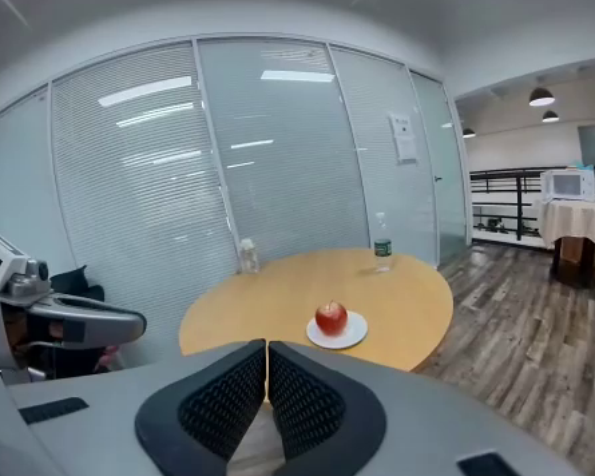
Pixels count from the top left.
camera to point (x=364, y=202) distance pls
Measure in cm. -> 163.3 centimetres
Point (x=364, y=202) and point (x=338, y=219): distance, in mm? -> 293 millimetres
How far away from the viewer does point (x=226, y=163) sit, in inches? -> 45.4 inches
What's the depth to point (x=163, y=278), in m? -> 1.044 metres
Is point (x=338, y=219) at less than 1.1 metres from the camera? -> no
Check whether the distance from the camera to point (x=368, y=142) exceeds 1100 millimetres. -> yes
